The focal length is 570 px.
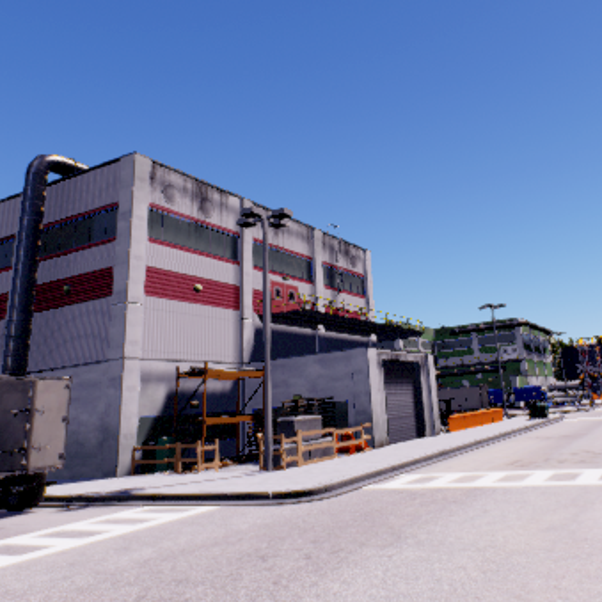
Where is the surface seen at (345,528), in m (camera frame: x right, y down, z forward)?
(0.98, 4.42, 11.94)

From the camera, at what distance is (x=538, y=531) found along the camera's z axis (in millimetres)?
9769

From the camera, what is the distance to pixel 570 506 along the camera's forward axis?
37.6ft

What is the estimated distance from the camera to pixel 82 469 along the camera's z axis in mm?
27920

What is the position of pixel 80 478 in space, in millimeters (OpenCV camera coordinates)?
(-9323, 7511, 27879)

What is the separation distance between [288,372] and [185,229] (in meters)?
9.50

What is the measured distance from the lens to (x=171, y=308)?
98.8 ft

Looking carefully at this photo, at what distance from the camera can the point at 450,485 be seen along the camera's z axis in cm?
1610

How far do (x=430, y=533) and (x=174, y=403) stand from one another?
20564 mm

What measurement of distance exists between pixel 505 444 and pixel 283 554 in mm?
20001

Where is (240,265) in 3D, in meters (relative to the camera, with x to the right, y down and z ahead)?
(-3.38, -2.28, 34.77)

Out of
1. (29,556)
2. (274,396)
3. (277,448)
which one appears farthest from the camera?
(274,396)

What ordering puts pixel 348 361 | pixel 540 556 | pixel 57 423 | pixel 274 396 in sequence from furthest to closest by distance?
pixel 274 396 > pixel 348 361 > pixel 57 423 > pixel 540 556

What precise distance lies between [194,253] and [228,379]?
7079 mm

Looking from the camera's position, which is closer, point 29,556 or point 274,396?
point 29,556

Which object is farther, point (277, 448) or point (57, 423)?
point (277, 448)

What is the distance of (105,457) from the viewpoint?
26.9 meters

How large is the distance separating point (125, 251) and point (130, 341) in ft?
14.0

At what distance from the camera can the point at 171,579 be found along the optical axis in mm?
9608

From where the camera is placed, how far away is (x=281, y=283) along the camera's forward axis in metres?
38.1

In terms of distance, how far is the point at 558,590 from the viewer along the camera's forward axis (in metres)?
6.87

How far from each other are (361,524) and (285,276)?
88.4 ft

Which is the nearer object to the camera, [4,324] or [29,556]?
[29,556]
